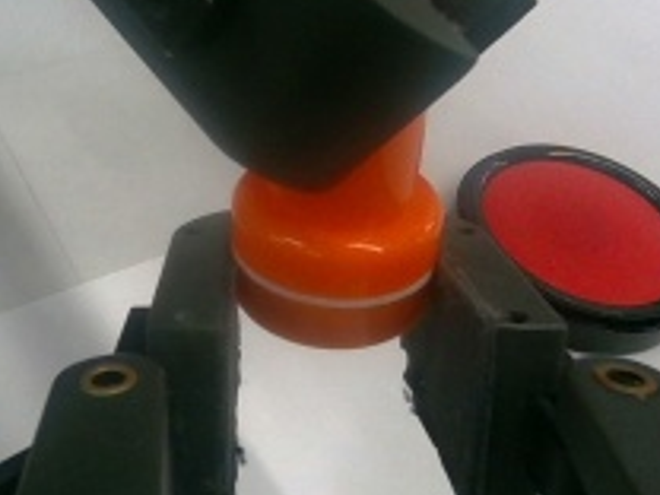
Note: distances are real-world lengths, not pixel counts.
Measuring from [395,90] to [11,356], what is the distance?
128 millimetres

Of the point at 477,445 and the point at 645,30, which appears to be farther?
the point at 645,30

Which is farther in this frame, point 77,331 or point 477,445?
point 77,331

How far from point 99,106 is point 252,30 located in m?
0.174

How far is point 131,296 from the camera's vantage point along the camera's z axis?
17.1 cm

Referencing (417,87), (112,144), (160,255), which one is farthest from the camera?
(112,144)

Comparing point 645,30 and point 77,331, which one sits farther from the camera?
point 645,30

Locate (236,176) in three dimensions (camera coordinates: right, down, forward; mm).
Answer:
(-29, -22, 206)

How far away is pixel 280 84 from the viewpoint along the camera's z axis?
0.202 feet

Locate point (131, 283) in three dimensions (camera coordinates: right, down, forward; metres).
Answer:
(-0.051, 0.009, 0.173)

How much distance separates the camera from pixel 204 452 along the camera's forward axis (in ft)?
0.239

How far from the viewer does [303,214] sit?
0.263ft

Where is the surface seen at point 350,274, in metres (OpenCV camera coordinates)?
(0.002, 0.003, 0.080)

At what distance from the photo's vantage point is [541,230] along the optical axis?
19.4 centimetres

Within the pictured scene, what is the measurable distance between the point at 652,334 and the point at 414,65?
5.62 inches

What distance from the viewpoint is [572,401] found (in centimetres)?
7.0

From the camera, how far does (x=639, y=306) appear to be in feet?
0.592

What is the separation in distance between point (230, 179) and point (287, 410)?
0.253 ft

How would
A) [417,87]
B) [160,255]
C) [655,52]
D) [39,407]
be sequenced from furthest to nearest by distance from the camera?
1. [655,52]
2. [160,255]
3. [39,407]
4. [417,87]

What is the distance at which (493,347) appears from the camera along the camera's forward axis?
72 mm

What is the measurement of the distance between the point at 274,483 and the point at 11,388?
62 mm

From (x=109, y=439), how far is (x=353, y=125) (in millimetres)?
36

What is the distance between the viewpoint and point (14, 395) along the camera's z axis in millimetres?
148
